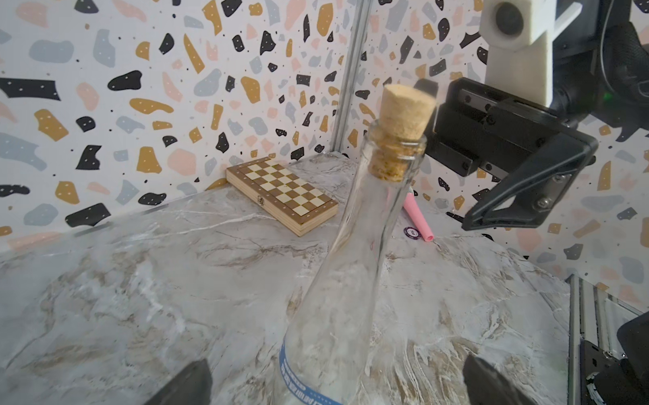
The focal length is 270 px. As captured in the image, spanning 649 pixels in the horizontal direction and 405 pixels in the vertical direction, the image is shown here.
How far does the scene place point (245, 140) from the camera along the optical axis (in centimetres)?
66.5

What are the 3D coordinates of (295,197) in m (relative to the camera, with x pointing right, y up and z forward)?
(-0.061, 0.008, 0.592)

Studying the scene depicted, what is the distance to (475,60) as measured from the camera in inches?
24.71

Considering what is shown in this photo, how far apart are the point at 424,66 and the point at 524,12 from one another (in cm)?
61.8

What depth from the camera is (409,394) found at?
337 mm

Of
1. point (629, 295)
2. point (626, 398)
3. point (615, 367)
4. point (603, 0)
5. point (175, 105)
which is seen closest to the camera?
point (603, 0)

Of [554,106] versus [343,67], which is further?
[343,67]

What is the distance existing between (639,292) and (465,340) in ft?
1.571

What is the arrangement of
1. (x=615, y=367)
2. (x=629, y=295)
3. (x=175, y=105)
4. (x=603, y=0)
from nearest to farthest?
1. (x=603, y=0)
2. (x=615, y=367)
3. (x=175, y=105)
4. (x=629, y=295)

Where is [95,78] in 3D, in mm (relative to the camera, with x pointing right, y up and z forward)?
(-330, 167, 419)

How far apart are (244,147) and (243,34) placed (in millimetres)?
219

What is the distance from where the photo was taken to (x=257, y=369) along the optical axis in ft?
1.089

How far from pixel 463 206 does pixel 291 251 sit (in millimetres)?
511

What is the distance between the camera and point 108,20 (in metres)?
0.404

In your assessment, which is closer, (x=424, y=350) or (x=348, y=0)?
(x=424, y=350)

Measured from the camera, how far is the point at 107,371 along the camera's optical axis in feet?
0.999

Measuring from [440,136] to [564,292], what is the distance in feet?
1.852

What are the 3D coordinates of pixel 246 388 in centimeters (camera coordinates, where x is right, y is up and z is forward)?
(-9.2, -20.7, 31.4)

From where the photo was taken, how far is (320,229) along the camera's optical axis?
57.0 centimetres

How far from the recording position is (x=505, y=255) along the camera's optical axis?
624mm

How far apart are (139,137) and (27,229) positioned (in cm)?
20.2

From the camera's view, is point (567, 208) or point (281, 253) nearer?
point (281, 253)

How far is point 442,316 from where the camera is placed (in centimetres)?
44.5
